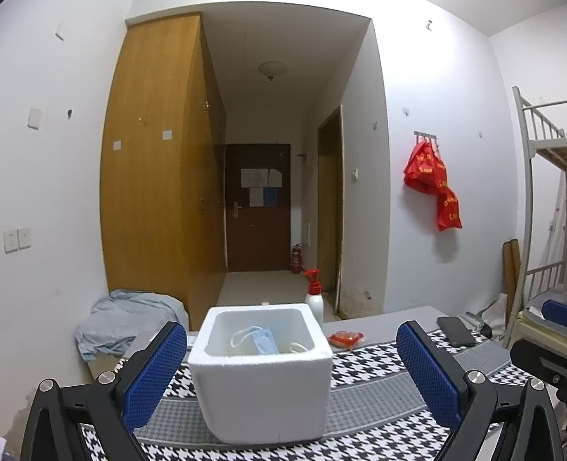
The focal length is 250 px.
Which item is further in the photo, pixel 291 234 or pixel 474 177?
pixel 291 234

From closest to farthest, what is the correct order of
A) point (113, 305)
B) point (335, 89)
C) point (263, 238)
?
point (113, 305), point (335, 89), point (263, 238)

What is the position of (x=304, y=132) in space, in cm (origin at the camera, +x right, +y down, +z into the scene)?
(32.1, -152.9, 374.7)

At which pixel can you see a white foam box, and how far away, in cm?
(262, 379), 26.0 cm

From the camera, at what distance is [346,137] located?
215.3 centimetres

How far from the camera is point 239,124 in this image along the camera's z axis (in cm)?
385.1

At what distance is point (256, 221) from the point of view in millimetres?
4037

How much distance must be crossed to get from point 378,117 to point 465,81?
104.3cm

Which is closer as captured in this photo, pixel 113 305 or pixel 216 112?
pixel 113 305

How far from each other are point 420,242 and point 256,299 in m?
1.979

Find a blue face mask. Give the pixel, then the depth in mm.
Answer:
(262, 339), 401 mm

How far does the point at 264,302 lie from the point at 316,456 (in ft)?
8.458

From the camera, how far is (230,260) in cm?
403.1

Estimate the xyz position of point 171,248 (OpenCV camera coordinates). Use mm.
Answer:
(-683, 101, 1436)

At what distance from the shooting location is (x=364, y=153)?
1815 mm

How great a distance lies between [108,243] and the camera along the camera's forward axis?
4.508ft

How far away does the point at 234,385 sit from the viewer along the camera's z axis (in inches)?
10.14

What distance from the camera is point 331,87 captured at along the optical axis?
2.421 m

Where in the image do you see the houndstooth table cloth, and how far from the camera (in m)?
[330,457], 0.243 m

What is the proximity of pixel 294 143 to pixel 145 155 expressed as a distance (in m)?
2.976
